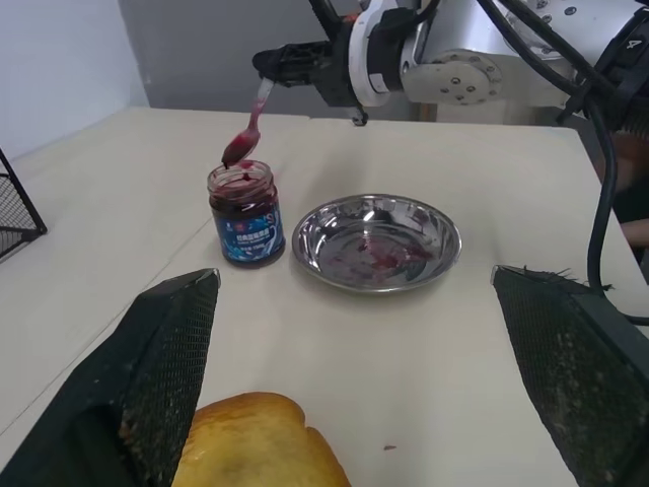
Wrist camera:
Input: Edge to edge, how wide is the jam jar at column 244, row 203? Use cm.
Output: Close to 5.2 cm.
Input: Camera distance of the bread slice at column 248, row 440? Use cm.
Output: It's roughly 20.4 cm from the lens.
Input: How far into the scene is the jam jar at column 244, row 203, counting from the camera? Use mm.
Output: Roughly 308 mm from the viewpoint.
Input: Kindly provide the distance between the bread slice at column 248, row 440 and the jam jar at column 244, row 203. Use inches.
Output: It comes to 6.7 in.
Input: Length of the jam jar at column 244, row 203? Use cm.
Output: It comes to about 8.6 cm.
